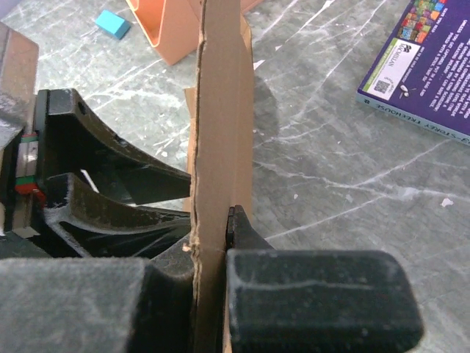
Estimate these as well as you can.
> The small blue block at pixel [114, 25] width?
3.1 centimetres.
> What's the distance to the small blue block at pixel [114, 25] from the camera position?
45.3 centimetres.
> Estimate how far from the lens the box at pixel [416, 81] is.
28.7 centimetres.
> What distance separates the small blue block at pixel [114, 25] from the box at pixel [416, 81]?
43.5 centimetres.
